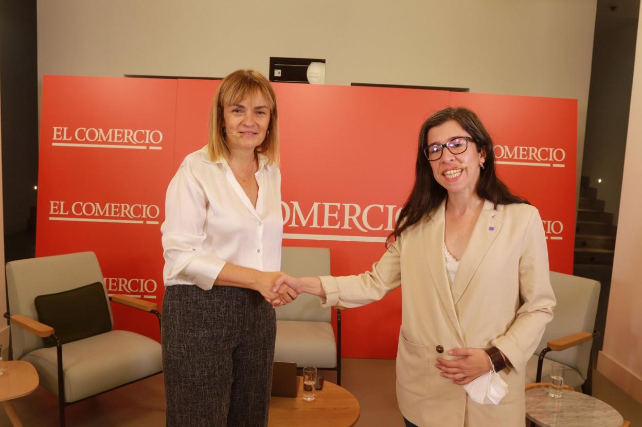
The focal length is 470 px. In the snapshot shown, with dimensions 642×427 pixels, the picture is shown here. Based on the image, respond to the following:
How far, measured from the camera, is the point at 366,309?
4273 mm

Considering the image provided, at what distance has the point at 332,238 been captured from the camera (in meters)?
4.23

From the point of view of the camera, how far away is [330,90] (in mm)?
4156

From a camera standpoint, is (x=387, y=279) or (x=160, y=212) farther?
(x=160, y=212)

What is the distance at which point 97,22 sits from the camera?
5055 millimetres

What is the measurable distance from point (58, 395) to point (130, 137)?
2.31 metres

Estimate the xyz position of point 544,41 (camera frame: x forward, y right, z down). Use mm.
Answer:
(5129, 2447, -1879)

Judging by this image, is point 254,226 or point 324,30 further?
point 324,30

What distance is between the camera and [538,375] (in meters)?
2.94

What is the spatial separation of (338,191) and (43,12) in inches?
147

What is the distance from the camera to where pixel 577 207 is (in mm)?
5242

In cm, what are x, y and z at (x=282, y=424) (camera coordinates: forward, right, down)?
(236, -19, 106)

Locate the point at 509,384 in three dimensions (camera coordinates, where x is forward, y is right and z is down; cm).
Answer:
(149, 60, 55)

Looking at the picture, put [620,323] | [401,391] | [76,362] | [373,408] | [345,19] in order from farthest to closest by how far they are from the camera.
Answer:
[345,19] → [620,323] → [373,408] → [76,362] → [401,391]

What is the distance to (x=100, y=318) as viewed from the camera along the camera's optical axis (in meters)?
3.37

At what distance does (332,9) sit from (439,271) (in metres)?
4.32

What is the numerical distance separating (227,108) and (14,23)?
14.7 ft

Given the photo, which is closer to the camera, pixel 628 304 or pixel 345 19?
pixel 628 304

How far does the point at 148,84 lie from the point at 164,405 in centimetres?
270

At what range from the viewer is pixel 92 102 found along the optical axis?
13.8 feet

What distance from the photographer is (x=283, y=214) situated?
14.1 feet

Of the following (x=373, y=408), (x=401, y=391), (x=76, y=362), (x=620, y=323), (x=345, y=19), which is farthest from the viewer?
(x=345, y=19)

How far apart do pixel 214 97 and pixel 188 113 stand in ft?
8.44
